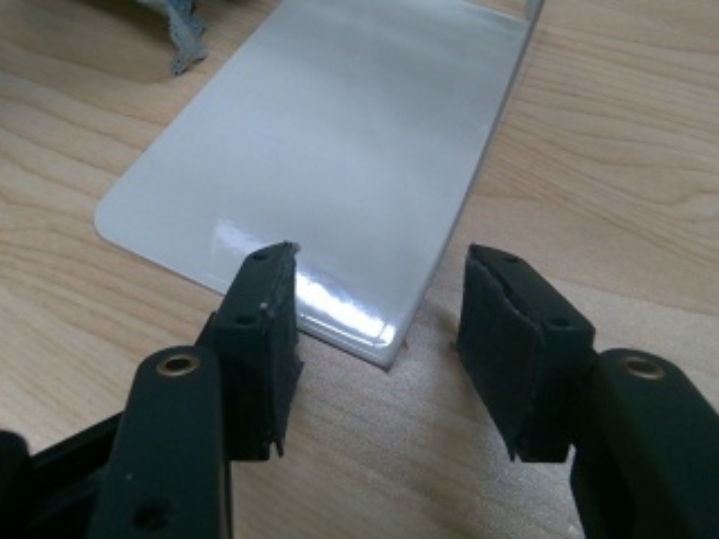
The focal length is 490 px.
camera range to the surface at (463, 257):
12 cm
the grey cloth @ (178, 28) range from camera:
15 cm
camera proximity the surface at (52, 41) vs the surface at (533, 189):
The surface at (533, 189)
the surface at (66, 183) distance to camera:
13 cm
range the grey cloth @ (178, 28) to the surface at (66, 183):
6 cm
